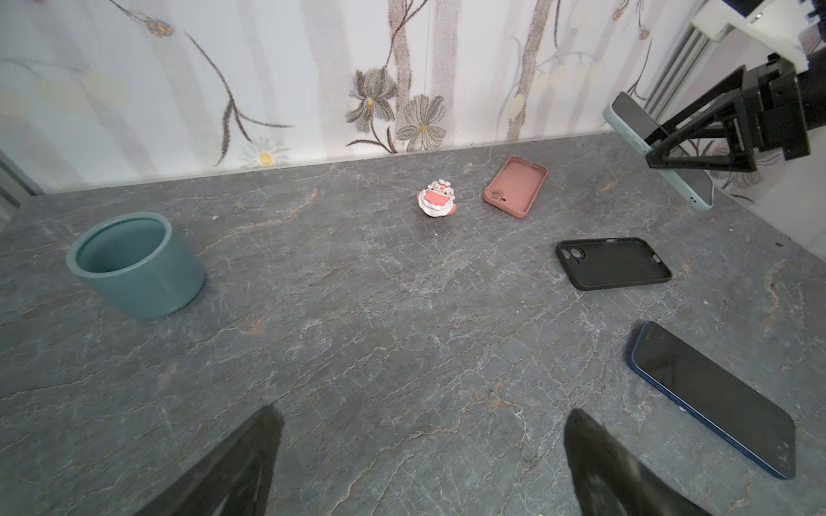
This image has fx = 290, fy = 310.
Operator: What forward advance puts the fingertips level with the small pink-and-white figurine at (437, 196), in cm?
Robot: Roughly 33.8 cm.
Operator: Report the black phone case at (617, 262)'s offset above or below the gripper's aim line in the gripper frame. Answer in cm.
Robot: It's 10.4 cm down in the gripper's frame.
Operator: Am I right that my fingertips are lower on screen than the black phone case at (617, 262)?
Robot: Yes.
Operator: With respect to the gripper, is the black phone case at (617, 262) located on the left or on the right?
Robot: Right.
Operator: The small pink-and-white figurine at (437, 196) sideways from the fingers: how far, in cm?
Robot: Best guess: 2.6 cm right.
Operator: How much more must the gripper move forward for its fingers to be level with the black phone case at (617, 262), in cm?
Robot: 29.6 cm.
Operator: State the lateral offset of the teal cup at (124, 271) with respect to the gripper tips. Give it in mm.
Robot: Around 251 mm left.
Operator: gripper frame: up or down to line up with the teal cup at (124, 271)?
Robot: It's down in the gripper's frame.
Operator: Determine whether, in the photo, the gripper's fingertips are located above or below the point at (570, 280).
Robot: The gripper's fingertips appear below the point at (570, 280) in the photo.
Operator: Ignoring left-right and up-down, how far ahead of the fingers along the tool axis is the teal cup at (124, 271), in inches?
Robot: Estimated 6.1 in.
